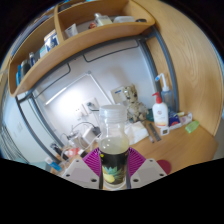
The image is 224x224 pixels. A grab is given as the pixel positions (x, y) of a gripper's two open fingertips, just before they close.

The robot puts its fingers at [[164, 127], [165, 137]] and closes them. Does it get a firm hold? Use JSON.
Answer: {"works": false, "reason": "blocked"}

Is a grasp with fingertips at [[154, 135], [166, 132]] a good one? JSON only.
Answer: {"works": false, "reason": "finger_hits_object"}

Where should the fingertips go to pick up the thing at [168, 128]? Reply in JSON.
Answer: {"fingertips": [[158, 134], [170, 130]]}

